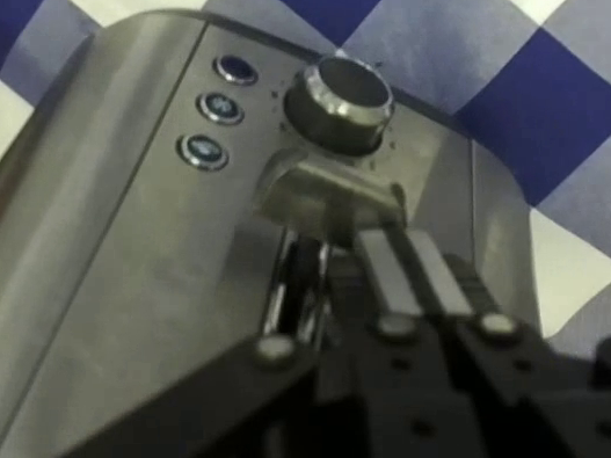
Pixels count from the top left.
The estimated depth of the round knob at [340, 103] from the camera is 20.7 cm.
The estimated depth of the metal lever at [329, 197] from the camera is 17.5 cm.
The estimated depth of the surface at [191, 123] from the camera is 20.2 cm.
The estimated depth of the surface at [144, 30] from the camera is 23.0 cm.
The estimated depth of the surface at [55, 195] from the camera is 17.5 cm.
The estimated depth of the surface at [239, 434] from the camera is 10.4 cm.
